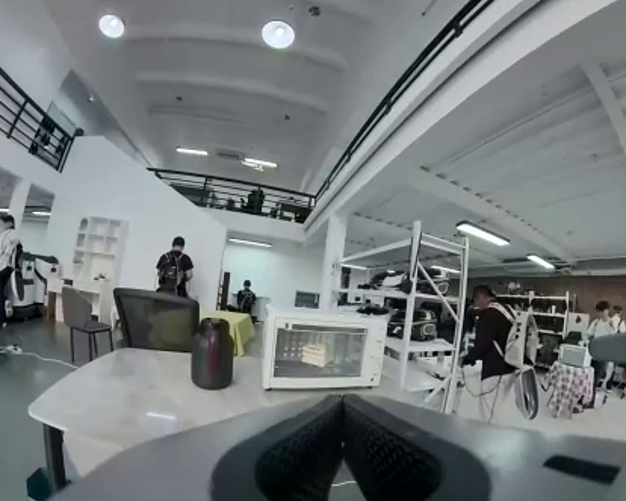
The oven at (x=325, y=351) is more remote from the camera than the surface at (x=257, y=404) by 0.6 ft.
The surface at (x=235, y=114) is more remote from the camera than the surface at (x=490, y=258) by 4.6 ft.
The surface at (x=250, y=133) is more remote from the camera than the surface at (x=337, y=194) by 9.6 ft.
The surface at (x=380, y=88) is more remote from the camera than the surface at (x=194, y=388) by 10.0 ft.
The vector from the oven at (x=325, y=351) to the surface at (x=250, y=133) has a length of 23.5 ft.
